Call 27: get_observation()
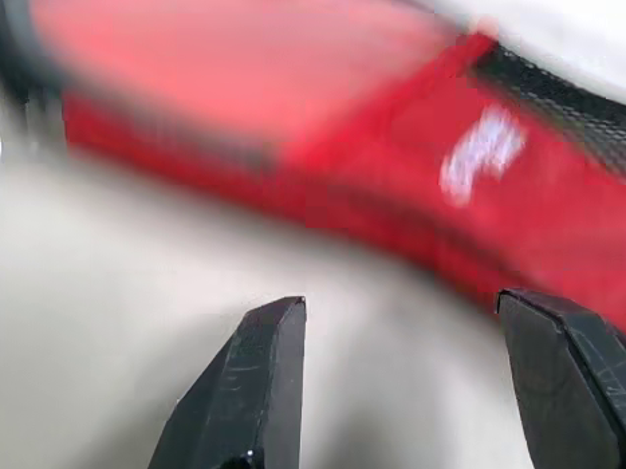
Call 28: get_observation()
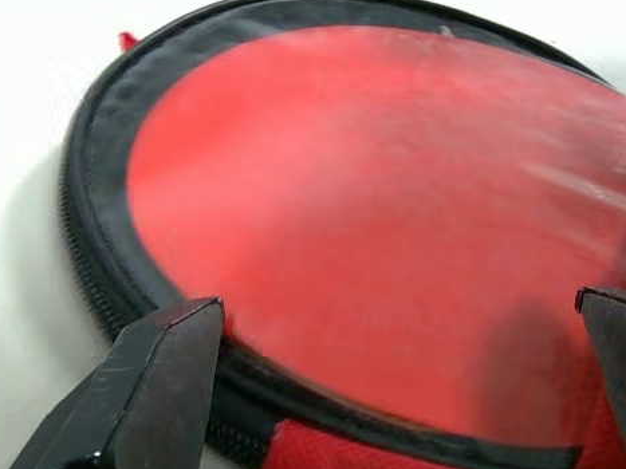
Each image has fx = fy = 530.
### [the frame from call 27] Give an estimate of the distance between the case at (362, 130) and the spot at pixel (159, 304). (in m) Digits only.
0.075

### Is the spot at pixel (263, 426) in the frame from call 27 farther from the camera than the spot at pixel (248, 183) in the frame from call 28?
No.

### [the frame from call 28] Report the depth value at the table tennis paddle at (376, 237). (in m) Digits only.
0.125

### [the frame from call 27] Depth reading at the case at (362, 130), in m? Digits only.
0.152

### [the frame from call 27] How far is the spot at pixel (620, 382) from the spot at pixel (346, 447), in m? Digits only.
0.053

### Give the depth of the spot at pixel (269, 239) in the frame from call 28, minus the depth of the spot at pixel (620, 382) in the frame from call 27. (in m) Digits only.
0.058

